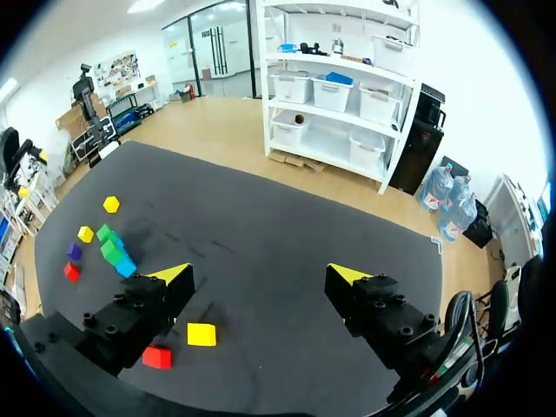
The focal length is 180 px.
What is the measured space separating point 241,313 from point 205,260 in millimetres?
104

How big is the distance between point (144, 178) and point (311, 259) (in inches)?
18.44

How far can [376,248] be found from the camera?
0.272m

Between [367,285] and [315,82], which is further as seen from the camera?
[315,82]

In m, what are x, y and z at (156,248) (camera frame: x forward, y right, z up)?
(0.288, -0.200, -0.087)

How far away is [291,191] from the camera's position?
1.224ft

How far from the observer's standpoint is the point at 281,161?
5.576 feet

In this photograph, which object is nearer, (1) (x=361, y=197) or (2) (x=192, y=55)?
(1) (x=361, y=197)

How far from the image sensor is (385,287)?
0.205 feet

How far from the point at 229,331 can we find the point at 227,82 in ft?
13.665

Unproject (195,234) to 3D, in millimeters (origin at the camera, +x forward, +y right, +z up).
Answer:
(310, -126, -58)

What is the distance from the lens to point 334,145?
5.120ft

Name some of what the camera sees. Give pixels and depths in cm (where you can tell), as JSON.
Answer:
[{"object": "yellow cube", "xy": [201, 335], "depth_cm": 17.0}, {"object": "red cube", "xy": [156, 356]}]

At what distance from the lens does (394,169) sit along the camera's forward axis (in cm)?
130.8

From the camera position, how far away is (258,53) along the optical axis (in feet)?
8.262

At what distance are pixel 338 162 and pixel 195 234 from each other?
137.5 centimetres

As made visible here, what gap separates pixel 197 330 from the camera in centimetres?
17.4

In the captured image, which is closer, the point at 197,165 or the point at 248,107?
the point at 197,165
